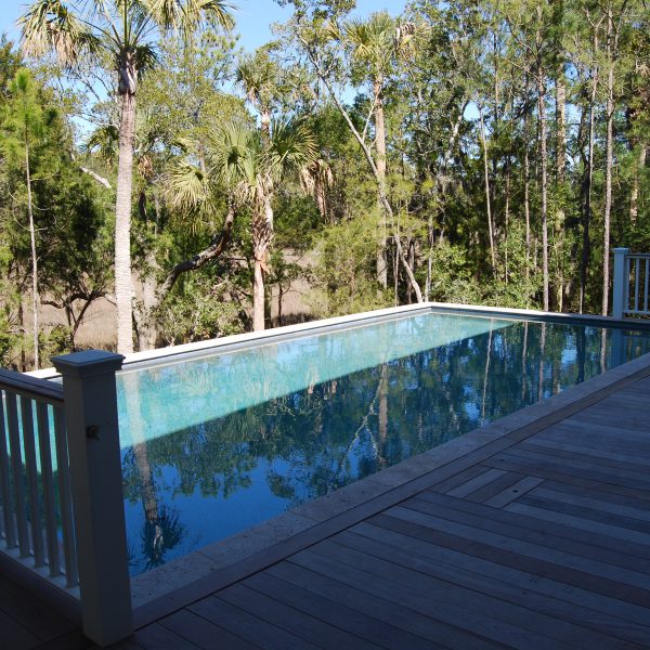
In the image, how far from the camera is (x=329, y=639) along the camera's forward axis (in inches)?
85.1

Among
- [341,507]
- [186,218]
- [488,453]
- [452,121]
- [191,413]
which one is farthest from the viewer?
[452,121]

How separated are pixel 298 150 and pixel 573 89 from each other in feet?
18.3

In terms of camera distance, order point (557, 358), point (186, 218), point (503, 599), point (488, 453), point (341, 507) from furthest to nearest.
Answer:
point (186, 218), point (557, 358), point (488, 453), point (341, 507), point (503, 599)

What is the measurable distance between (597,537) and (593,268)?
13058 mm

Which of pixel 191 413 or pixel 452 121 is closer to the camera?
pixel 191 413

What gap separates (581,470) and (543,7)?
10.7 meters

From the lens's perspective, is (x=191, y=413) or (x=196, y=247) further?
(x=196, y=247)

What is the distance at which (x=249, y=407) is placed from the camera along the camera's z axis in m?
6.00

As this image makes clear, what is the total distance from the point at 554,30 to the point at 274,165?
218 inches

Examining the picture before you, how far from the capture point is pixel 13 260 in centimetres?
1214

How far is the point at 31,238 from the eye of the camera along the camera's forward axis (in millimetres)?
11242

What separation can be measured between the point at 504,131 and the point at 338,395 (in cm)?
973

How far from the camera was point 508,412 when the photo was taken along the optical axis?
19.0 ft

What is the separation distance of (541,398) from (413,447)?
1726 mm

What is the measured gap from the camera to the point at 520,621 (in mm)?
2260

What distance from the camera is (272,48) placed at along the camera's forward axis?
1388 centimetres

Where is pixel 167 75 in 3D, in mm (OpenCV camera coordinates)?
(-3207, -5081, 13883)

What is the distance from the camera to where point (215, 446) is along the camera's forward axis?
5.11 meters

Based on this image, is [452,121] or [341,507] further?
[452,121]

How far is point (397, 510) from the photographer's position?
10.4 feet

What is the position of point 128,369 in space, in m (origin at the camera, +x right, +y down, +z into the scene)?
(-1.96, 0.45, 6.80)

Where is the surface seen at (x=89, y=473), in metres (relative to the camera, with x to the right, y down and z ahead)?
(-0.71, 0.45, 2.05)
